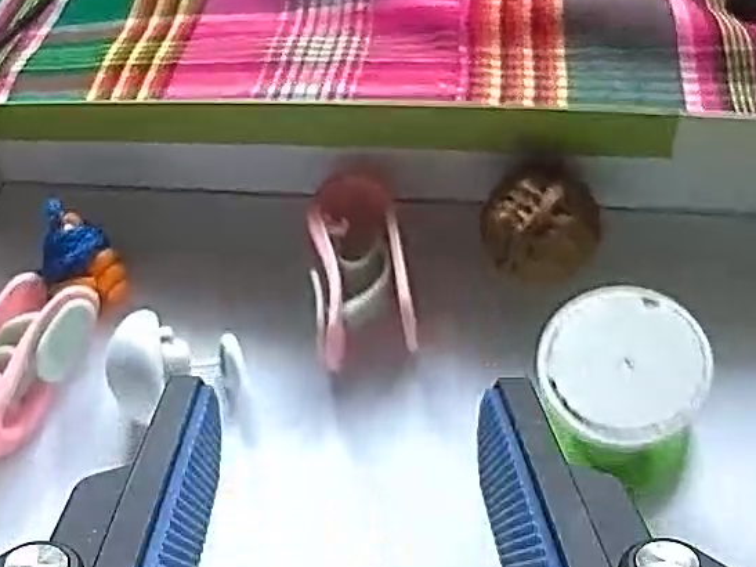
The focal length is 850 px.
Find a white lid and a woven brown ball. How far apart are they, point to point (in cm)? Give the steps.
White lid: pixel (621, 379), depth ≈ 15.0 cm
Woven brown ball: pixel (539, 217), depth ≈ 18.7 cm
Difference across the image ≈ 3.0 cm
Depth difference = 18.7 - 15.0 = 3.7 cm
Straight-line distance = sqrt(difference across the image^2 + depth difference^2) = sqrt(3.0^2 + 3.7^2) = 4.8 cm
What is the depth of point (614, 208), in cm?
21.0
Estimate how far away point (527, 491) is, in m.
0.091
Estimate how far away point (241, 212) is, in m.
0.235
